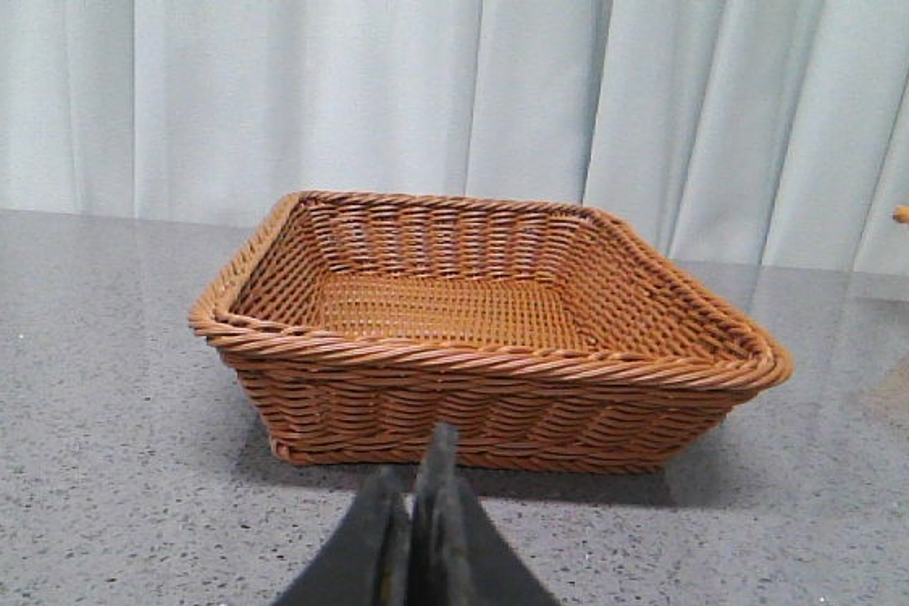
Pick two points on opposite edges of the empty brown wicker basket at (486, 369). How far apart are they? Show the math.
Physical size ~ 24.0 cm
Edges: (189, 324), (776, 341)
Size in the image = sqrt((776 - 189)**2 + (341 - 324)**2) = 587 px
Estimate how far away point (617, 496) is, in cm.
33.6
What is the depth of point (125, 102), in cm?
73.0
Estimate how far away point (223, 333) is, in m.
0.292
